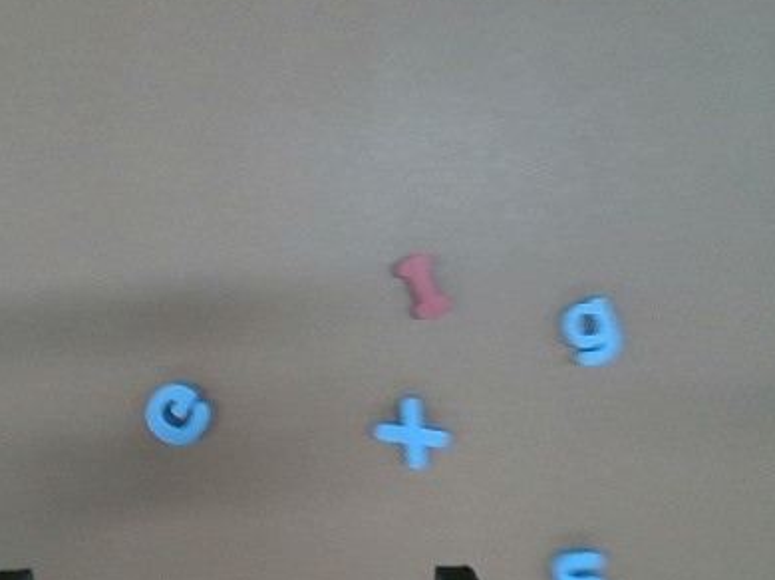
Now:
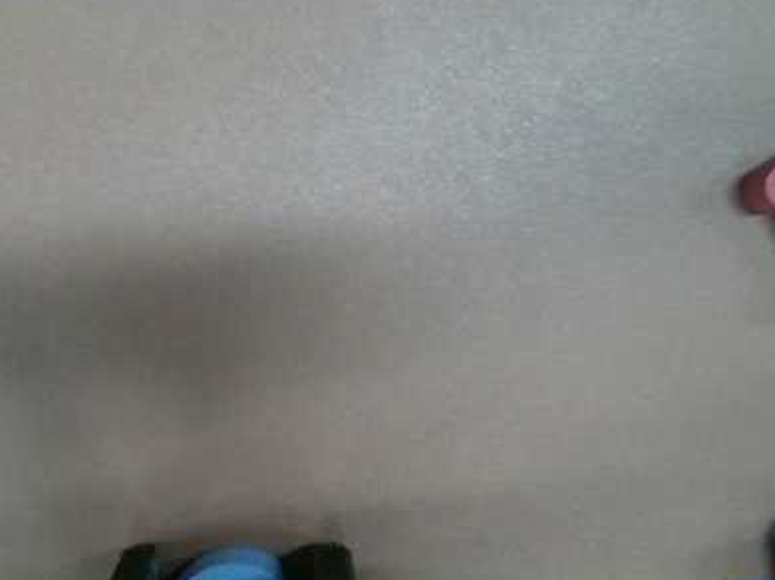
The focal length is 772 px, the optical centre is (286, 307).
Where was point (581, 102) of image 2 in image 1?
[333, 230]
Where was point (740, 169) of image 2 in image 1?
[392, 260]
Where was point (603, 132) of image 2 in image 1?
[341, 242]
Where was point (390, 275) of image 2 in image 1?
[258, 287]
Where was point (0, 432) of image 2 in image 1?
[110, 330]
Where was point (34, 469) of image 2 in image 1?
[120, 346]
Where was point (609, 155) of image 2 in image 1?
[343, 251]
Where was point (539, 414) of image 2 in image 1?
[310, 345]
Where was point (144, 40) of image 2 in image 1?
[176, 194]
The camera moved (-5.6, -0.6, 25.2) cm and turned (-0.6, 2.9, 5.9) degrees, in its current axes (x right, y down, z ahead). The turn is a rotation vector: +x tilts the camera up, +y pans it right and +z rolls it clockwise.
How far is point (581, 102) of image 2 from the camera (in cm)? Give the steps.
Match in image 1: (333, 230)
Lens distortion: small
Without the rotation = (333, 230) rotated by (0.6, -2.9, -5.9) degrees = (285, 220)
Shift in x = 285 - 581 = -296 px
Pixels from centre = 285 - 286 = -1 px
Depth = (focal length · move right - pixels from centre · move ahead) / shift = (772 · (-5.6) - (-1) · 25.2) / (-296) = (-4323.2 - (-25.2)) / (-296) = -4298 / (-296) = 14.5 cm
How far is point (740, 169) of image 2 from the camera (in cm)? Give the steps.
Match in image 1: (392, 260)
Lens distortion: small
Without the rotation = (392, 260) rotated by (0.6, -2.9, -5.9) degrees = (347, 244)
Shift in x = 347 - 740 = -393 px
Pixels from centre = 347 - 286 = 61 px
Depth = (focal length · move right - pixels from centre · move ahead) / shift = (772 · (-5.6) - 61 · 25.2) / (-393) = (-4323.2 - 1537.2) / (-393) = -5860.4 / (-393) = 14.9 cm
